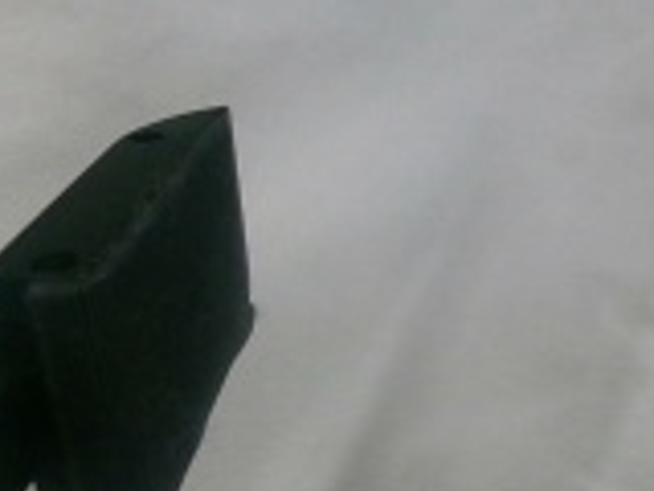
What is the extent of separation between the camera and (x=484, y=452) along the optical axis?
152mm

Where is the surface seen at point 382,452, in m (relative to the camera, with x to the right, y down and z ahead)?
(0.010, 0.037, 0.158)

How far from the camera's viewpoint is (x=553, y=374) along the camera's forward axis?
15.2 cm

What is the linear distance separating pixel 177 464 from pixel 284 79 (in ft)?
0.355

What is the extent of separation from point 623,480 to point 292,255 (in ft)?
0.243

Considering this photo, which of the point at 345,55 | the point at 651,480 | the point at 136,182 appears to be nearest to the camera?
the point at 136,182

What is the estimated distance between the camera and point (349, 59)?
18.7cm

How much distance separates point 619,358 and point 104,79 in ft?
0.372

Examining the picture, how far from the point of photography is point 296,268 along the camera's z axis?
17.3 cm

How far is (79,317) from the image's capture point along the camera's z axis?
79 mm

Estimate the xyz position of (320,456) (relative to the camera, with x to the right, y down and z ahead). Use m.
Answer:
(0.000, 0.037, 0.158)

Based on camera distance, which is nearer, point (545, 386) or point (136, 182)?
point (136, 182)

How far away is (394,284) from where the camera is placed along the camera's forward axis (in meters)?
0.170

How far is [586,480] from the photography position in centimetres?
14.3

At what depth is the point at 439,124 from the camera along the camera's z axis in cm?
17.8

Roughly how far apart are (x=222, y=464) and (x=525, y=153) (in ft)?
0.263

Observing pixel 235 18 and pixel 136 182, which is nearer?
pixel 136 182

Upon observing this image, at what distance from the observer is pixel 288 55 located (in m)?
0.188

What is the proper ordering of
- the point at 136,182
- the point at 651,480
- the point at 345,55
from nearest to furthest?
the point at 136,182 → the point at 651,480 → the point at 345,55

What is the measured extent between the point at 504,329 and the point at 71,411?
3.70 inches

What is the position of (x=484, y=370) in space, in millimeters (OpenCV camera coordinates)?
(29, 22, 158)

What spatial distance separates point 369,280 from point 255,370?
27 millimetres
